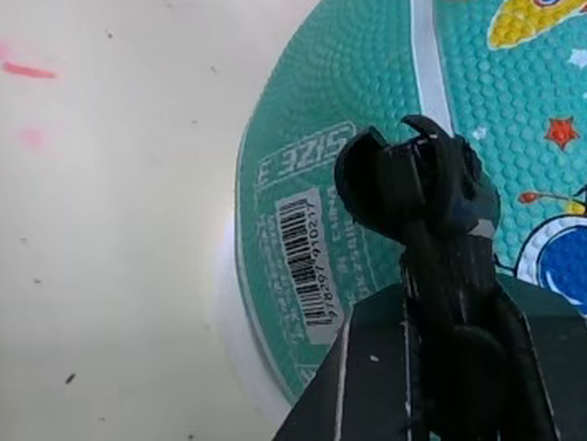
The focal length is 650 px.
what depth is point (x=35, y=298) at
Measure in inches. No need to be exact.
That's 7 in.

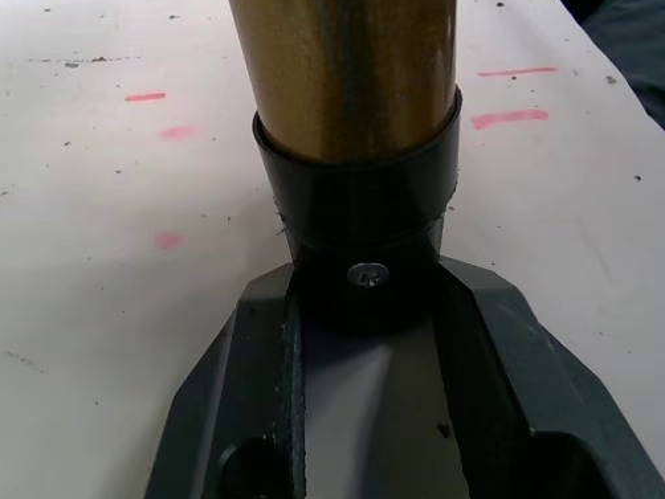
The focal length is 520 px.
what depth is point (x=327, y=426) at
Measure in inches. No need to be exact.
That's 3 in.

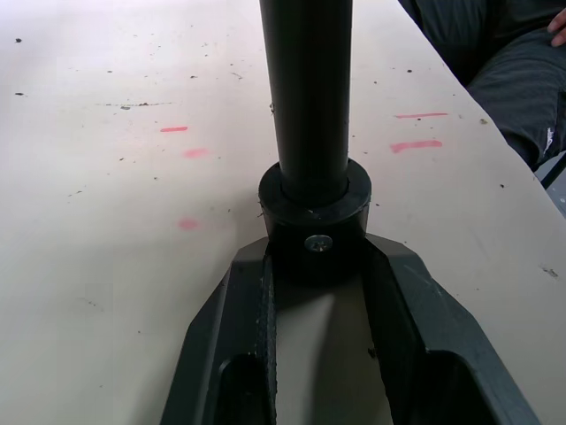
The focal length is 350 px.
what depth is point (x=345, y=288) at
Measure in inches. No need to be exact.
That's 4 in.

